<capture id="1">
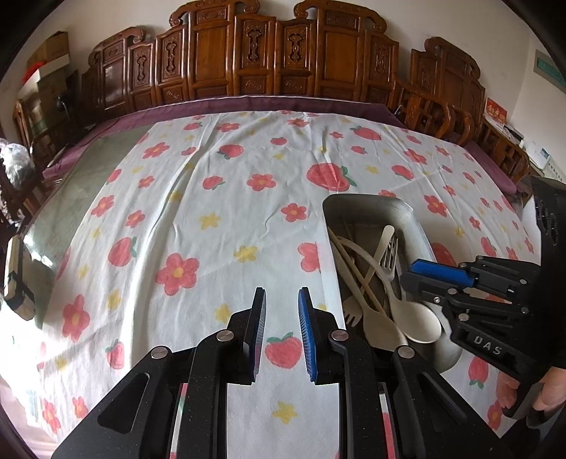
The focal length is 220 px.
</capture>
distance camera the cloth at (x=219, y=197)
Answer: Approx. 30.6 cm.
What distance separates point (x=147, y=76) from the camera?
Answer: Approx. 82.6 cm.
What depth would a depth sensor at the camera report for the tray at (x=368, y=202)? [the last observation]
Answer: Approx. 24.8 cm.
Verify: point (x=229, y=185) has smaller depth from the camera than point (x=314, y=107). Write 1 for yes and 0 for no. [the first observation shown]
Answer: 1
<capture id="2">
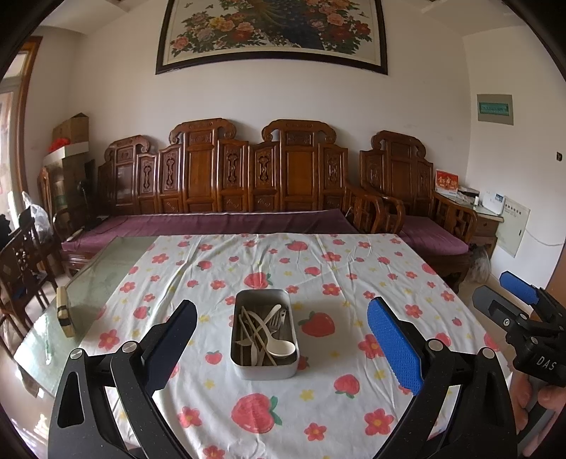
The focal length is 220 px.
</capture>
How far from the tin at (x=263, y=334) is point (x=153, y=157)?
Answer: Approx. 157.4 cm.
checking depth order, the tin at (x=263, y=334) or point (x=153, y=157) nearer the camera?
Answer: The tin at (x=263, y=334).
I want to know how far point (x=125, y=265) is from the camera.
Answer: Approx. 64.3 cm.
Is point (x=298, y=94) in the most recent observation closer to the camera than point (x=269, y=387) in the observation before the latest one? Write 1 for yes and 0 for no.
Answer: 0
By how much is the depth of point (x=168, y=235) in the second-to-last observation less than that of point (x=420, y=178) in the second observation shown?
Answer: 119.9 cm.
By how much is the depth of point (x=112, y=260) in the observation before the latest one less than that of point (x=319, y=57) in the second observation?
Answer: 91.3 cm.
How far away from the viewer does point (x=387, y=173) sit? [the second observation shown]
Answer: Approx. 145.1 cm.
